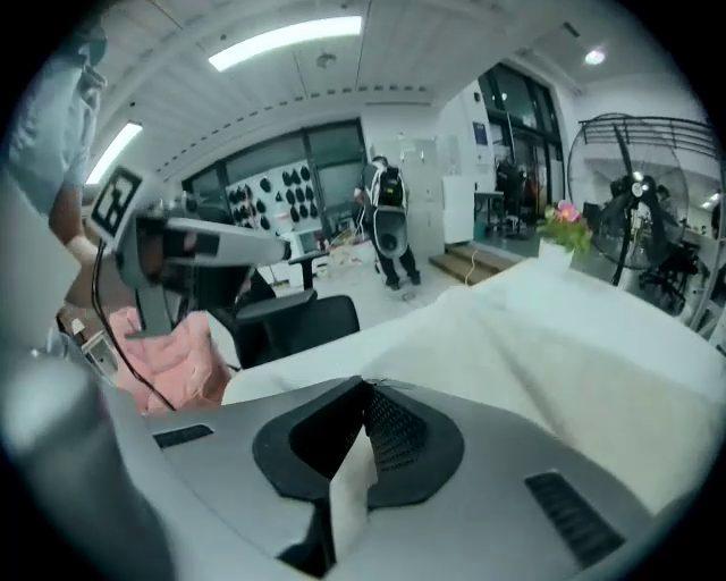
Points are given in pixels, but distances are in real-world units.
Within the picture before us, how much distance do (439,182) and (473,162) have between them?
1102mm

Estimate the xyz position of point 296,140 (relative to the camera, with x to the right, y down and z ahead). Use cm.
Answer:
(-113.1, -257.9, 218.5)

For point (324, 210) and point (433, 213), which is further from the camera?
point (324, 210)

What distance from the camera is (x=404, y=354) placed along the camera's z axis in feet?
0.580

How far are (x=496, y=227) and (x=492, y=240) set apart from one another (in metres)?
0.815

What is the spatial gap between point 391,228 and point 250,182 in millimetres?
2749

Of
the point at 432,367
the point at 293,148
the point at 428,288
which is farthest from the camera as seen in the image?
the point at 293,148

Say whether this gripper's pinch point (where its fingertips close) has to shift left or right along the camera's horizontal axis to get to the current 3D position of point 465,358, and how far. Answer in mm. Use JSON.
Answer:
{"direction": "right", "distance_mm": 111}

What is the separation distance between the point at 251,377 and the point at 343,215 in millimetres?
3005

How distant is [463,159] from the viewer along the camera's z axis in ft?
7.238

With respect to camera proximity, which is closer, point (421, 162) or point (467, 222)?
point (421, 162)

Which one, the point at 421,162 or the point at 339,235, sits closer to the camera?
the point at 421,162

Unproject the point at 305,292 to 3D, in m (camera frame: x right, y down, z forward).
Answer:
(-0.156, -0.005, 0.443)

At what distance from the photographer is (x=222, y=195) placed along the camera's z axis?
90.78 inches

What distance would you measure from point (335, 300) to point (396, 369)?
0.861 metres

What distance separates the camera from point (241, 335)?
0.566 meters

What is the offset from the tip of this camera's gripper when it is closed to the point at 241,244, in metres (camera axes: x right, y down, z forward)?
(-0.094, -0.094, 0.014)

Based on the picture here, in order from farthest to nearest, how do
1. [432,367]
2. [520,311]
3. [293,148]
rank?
[293,148] > [520,311] > [432,367]

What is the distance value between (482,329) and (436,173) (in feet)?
8.716

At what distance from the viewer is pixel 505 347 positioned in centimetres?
15.2

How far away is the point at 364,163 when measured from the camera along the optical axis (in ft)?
8.163

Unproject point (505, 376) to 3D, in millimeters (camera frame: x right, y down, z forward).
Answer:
(132, 77, 124)

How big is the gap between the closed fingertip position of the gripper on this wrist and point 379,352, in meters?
0.084

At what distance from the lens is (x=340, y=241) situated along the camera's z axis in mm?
2679

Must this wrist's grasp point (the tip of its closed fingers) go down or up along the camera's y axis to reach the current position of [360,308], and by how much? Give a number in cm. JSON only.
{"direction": "down", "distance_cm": 9.7}

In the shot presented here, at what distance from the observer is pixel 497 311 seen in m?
0.207

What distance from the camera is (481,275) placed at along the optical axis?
1687 millimetres
